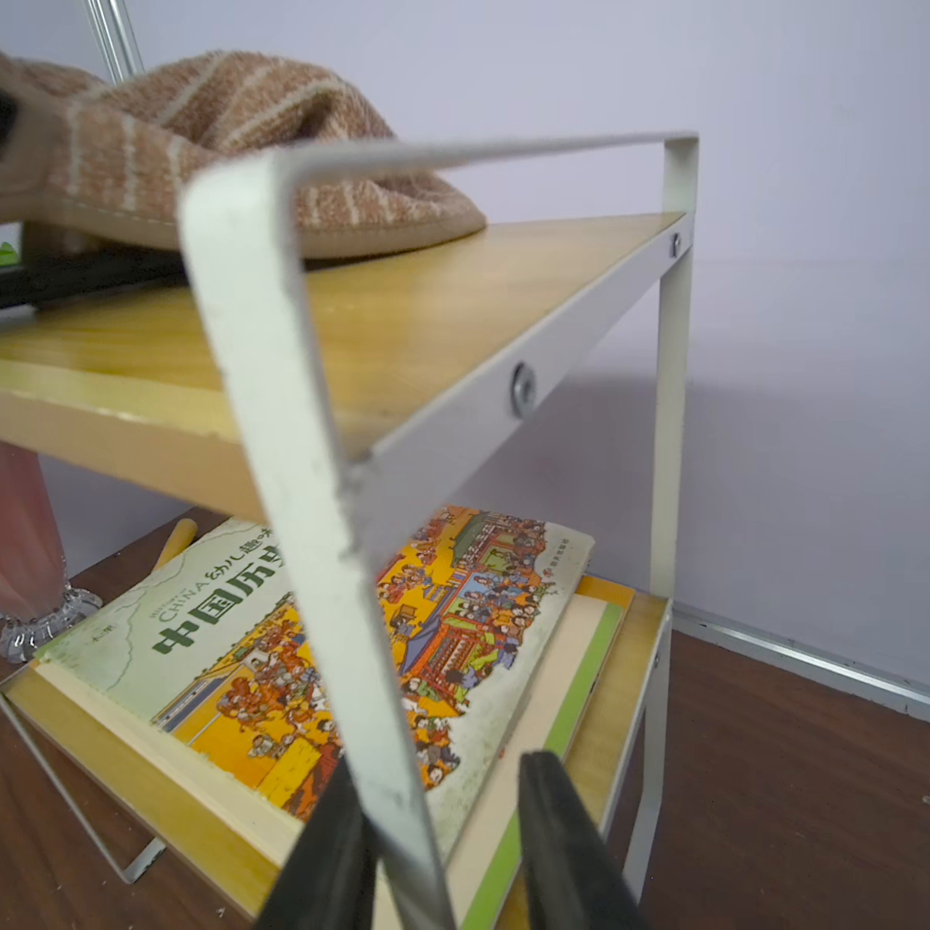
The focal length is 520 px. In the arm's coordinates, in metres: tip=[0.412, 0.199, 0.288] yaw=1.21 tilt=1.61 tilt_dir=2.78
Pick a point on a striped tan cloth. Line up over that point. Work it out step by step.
Striped tan cloth: pixel (101, 156)
Where the gripper would land: (419, 759)
Gap right in the image: about -0.078 m
Gap up in the image: about 0.098 m
Image right, in the arm's axes = (cos(yaw), sin(yaw)) = (cos(1.21), sin(1.21)) = (0.353, 0.936)
Image up, in the arm's axes = (-sin(yaw), cos(yaw)) = (-0.936, 0.353)
Move = gap right * image right + gap up * image up = -0.078 * (0.353, 0.936) + 0.098 * (-0.936, 0.353) = (-0.119, -0.038) m
New position = tip + move = (0.412, 0.199) + (-0.119, -0.038) = (0.293, 0.161) m
Length of the move = sqrt((-0.119)^2 + (-0.038)^2) = 0.125 m
Already lined up (within 0.02 m)? 0.125 >= 0.02, so no
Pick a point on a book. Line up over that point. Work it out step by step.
Book: pixel (188, 666)
Where the gripper would land: (419, 759)
Gap right in the image: about -0.126 m
Gap up in the image: about 0.129 m
Image right, in the arm's axes = (cos(yaw), sin(yaw)) = (cos(1.21), sin(1.21)) = (0.353, 0.936)
Image up, in the arm's axes = (-sin(yaw), cos(yaw)) = (-0.936, 0.353)
Move = gap right * image right + gap up * image up = -0.126 * (0.353, 0.936) + 0.129 * (-0.936, 0.353) = (-0.165, -0.072) m
New position = tip + move = (0.412, 0.199) + (-0.165, -0.072) = (0.247, 0.127) m
Length of the move = sqrt((-0.165)^2 + (-0.072)^2) = 0.180 m
Already lined up (within 0.02 m)? 0.180 >= 0.02, so no
